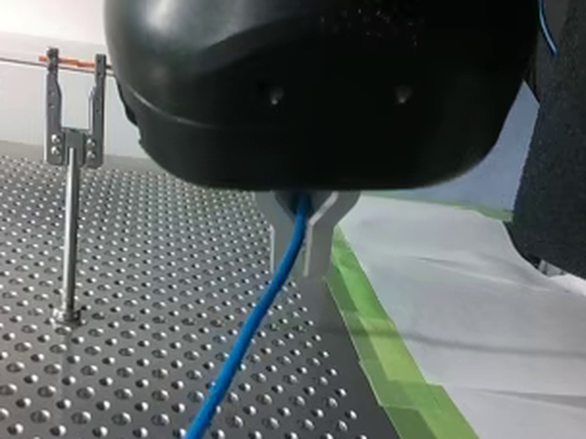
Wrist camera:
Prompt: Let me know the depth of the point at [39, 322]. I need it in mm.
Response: 362 mm

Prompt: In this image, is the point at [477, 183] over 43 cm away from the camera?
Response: Yes

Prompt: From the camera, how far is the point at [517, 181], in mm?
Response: 989 mm

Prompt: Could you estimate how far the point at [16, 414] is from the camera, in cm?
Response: 28.3 cm

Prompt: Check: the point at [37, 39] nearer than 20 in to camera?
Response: No

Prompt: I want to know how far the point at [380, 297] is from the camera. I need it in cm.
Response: 50.4 cm

